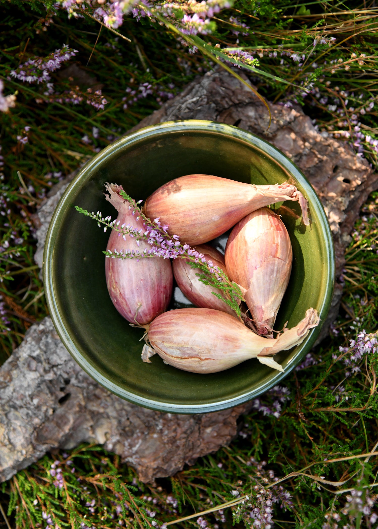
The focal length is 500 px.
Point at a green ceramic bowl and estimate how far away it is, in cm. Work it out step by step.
Position in the image: (88, 268)
Endpoints: (109, 389), (243, 130)
Size in pixels = sqrt((243 - 109)^2 + (389 - 130)^2) = 292 px
Real size: about 16.6 cm
Distance from the camera = focal length * real size / size in pixels = 500 * 16.6 / 292 = 28.4 cm
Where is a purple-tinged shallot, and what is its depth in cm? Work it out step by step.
Position in the image: (135, 274)
Endpoints: (112, 184), (148, 323)
Size in pixels = sqrt((148 - 112)^2 + (323 - 184)^2) = 144 px
Real size: about 8.2 cm
Distance from the camera = focal length * real size / size in pixels = 500 * 8.2 / 144 = 28.5 cm
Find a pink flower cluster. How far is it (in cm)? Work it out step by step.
Position in the image: (43, 66)
Endpoints: (16, 78), (76, 50)
Size in pixels = sqrt((76 - 16)^2 + (78 - 50)^2) = 66 px
Real size: about 4.4 cm
Distance from the camera = focal length * real size / size in pixels = 500 * 4.4 / 66 = 33.3 cm
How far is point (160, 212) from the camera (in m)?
0.286
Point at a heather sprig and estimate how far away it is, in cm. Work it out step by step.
Position in the image: (165, 250)
Endpoints: (76, 205), (242, 294)
Size in pixels = sqrt((242 - 76)^2 + (294 - 205)^2) = 188 px
Real size: about 10.1 cm
Distance from the camera = focal length * real size / size in pixels = 500 * 10.1 / 188 = 26.9 cm
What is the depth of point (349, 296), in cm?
35.8
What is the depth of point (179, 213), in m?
0.281
